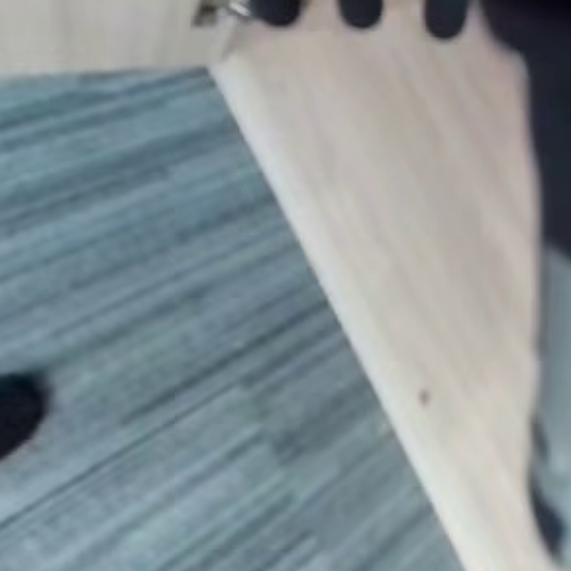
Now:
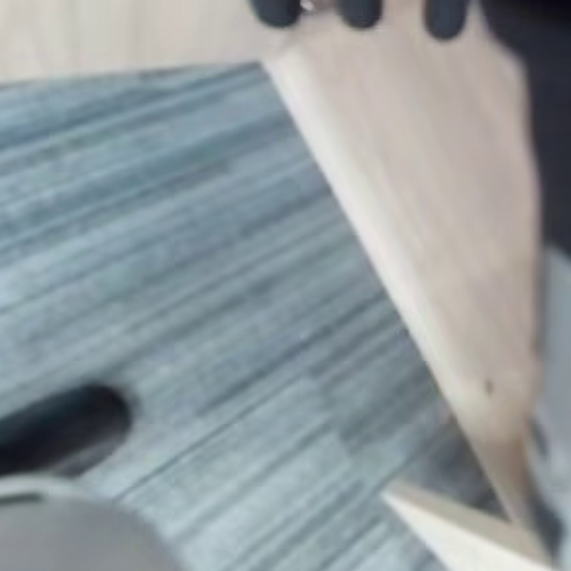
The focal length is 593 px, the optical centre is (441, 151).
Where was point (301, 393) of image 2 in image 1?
[232, 403]
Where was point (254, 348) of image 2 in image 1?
[185, 356]
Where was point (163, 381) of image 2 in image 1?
[86, 389]
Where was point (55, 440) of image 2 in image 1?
out of view
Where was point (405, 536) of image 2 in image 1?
[336, 551]
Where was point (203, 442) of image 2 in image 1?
[126, 451]
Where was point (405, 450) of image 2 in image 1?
[340, 462]
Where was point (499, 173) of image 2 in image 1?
[446, 184]
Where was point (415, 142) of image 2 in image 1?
[359, 151]
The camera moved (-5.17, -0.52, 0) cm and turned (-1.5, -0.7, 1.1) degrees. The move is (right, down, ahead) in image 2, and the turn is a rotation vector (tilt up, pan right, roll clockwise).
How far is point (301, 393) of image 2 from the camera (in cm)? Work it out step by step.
Same point in image 1: (232, 403)
Lens distortion: small
With the camera's turn undone = (232, 403) rotated by (1.5, 0.7, -1.1) degrees = (247, 388)
Shift in x = 247 - 301 = -54 px
Pixels from centre = 247 - 441 = -194 px
Depth = (focal length * move right - pixels from centre * move ahead) / shift = (593 * (-5.17) - (-194) * 0) / (-54) = (-3065.81 - 0) / (-54) = -3065.81 / (-54) = 56.8 cm
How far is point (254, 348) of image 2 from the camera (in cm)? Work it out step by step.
Same point in image 1: (185, 356)
Lens distortion: small
With the camera's turn undone = (185, 356) rotated by (1.5, 0.7, -1.1) degrees = (200, 342)
Shift in x = 200 - 254 = -54 px
Pixels from centre = 200 - 441 = -241 px
Depth = (focal length * move right - pixels from centre * move ahead) / shift = (593 * (-5.17) - (-241) * 0) / (-54) = (-3065.81 - 0) / (-54) = -3065.81 / (-54) = 56.8 cm
